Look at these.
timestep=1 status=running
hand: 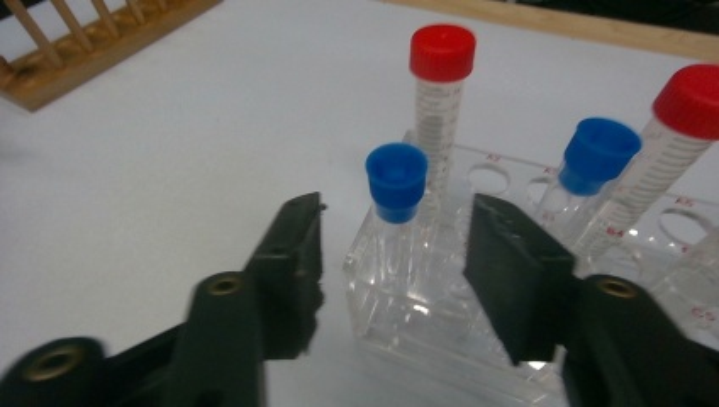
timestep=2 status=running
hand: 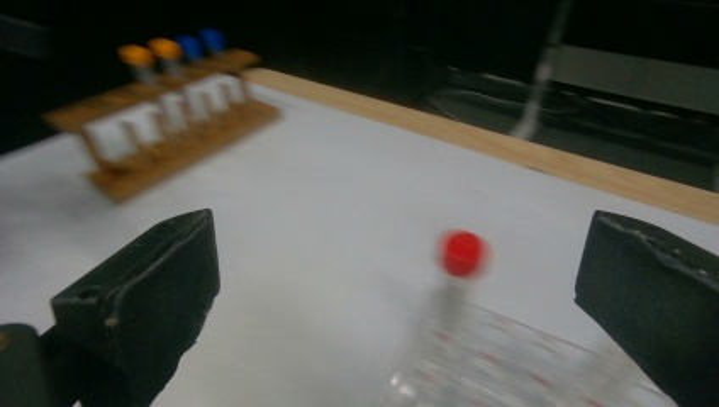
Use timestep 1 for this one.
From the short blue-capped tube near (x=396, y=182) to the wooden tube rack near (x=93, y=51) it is 388 mm.
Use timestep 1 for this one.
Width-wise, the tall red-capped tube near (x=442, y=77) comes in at 19 mm.
